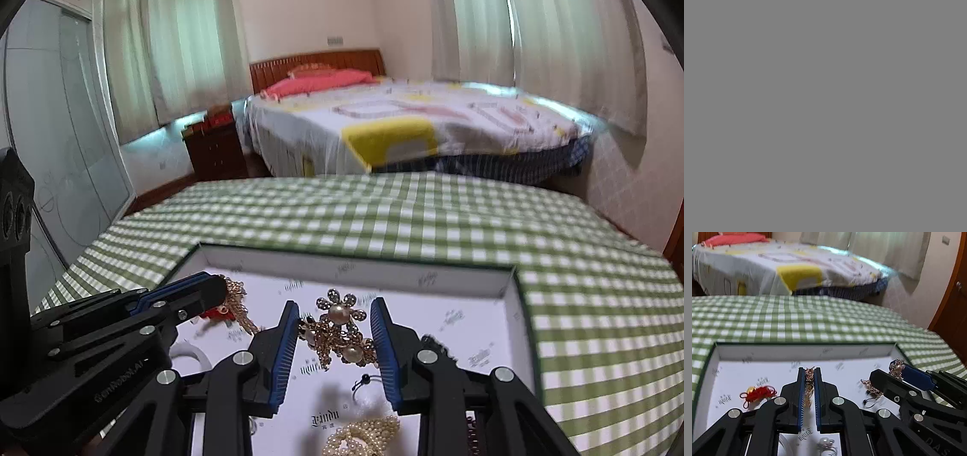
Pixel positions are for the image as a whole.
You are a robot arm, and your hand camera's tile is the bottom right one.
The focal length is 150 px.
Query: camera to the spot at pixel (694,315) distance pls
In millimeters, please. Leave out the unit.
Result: 234
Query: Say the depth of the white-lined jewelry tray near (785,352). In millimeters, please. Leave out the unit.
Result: 215
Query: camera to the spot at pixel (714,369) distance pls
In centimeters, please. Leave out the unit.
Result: 15.9
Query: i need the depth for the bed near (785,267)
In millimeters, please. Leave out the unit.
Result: 441
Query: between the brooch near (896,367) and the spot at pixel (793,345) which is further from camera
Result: spot at pixel (793,345)
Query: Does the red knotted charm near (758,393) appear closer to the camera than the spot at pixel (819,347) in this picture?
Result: yep
